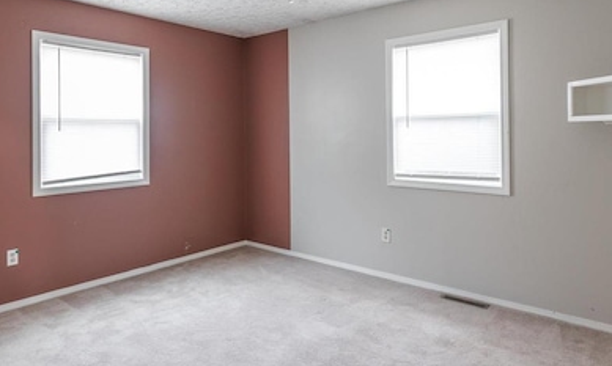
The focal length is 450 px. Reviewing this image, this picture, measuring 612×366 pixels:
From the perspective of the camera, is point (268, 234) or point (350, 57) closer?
point (350, 57)

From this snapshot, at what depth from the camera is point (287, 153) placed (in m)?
4.95

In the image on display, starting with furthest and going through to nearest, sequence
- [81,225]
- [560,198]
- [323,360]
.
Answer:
1. [81,225]
2. [560,198]
3. [323,360]

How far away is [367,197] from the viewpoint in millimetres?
4303

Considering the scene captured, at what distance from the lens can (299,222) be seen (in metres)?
4.89

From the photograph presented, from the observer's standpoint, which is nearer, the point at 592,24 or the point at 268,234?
the point at 592,24

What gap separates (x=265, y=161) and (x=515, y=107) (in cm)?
275

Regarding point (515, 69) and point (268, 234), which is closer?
point (515, 69)

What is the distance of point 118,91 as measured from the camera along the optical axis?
4.06 meters

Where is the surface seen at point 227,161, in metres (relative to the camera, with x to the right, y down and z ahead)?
(-0.93, -0.27, 5.18)

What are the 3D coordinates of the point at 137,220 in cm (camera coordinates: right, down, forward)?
(-163, 35, 428)

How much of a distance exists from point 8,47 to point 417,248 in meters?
3.71

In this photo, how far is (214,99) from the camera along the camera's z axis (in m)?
4.95

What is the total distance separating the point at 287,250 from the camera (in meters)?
5.05

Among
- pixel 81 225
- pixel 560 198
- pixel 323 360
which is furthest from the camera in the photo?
pixel 81 225

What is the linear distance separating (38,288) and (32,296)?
71 millimetres

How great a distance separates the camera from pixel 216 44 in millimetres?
4912

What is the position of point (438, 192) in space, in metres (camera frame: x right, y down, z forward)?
(1.11, 0.07, 3.84)

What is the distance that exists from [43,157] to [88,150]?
0.40m

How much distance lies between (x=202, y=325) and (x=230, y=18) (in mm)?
2868

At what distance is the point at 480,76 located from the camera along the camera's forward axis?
141 inches

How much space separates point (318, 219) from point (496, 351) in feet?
7.24

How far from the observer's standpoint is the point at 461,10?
3.55m
